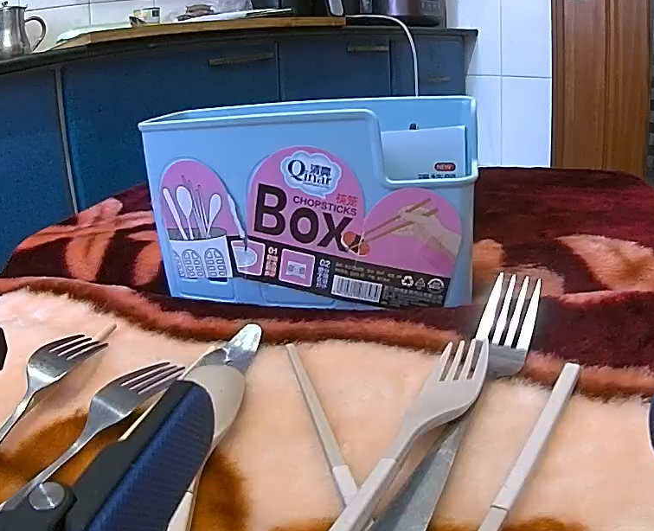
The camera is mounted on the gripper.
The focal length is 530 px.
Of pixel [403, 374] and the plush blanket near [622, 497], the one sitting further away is pixel [403, 374].
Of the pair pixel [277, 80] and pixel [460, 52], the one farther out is pixel [460, 52].
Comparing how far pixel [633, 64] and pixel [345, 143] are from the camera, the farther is pixel [633, 64].
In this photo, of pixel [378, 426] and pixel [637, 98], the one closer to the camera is pixel [378, 426].
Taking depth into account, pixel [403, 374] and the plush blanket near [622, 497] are 10.7cm apart.
